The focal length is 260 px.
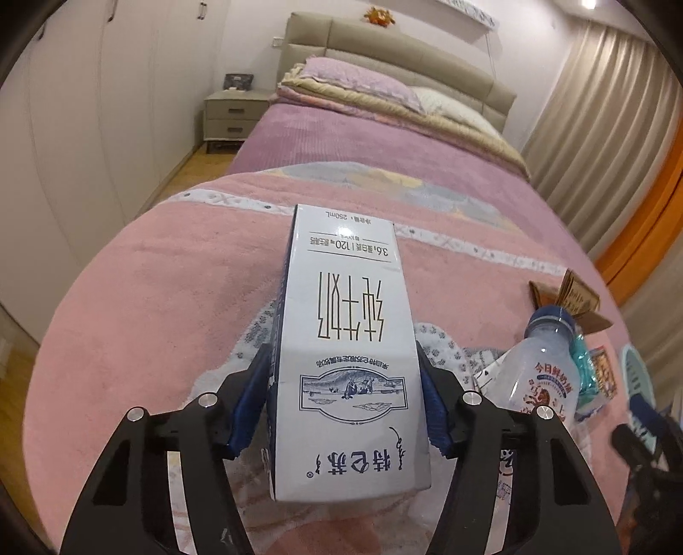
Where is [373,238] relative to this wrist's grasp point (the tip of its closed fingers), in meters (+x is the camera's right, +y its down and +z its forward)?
(0.016, -0.057, 0.000)

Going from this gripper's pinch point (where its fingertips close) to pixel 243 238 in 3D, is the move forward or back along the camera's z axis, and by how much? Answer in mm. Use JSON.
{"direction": "forward", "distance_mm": 31}

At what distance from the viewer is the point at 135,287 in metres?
0.120

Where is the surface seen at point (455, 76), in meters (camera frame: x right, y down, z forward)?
(0.851, -1.552, 1.377)

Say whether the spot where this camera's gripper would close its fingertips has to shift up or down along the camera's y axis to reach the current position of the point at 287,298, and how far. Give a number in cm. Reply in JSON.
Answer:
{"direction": "up", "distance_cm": 2.9}

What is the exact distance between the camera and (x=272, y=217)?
181 mm

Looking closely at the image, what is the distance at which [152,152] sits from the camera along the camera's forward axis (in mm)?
961

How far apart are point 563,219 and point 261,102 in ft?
7.897

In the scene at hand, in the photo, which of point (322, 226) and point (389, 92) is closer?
point (322, 226)

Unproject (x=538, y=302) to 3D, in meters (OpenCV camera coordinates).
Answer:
(0.182, 0.018, 0.195)

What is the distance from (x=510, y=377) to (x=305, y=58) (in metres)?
1.915

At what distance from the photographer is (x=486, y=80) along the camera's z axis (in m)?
1.367

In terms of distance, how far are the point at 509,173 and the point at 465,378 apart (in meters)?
1.742

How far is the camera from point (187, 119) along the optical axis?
1.220 metres

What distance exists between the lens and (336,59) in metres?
1.269

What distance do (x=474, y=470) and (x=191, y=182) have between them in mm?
1684

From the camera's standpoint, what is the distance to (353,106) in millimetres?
1099

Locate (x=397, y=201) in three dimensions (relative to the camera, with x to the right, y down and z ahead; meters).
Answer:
(0.053, -0.079, 0.242)

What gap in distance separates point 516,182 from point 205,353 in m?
1.752

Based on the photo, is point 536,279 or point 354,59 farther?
point 354,59

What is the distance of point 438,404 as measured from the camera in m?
0.078

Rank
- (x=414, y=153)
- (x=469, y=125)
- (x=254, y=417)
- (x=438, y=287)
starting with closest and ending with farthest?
(x=254, y=417), (x=438, y=287), (x=414, y=153), (x=469, y=125)

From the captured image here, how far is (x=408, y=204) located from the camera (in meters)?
0.245

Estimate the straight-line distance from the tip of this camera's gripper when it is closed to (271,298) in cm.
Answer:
4.9

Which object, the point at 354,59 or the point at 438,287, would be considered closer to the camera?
the point at 438,287

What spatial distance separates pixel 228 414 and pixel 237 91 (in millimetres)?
2117

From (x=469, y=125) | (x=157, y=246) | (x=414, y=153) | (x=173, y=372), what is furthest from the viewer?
(x=469, y=125)
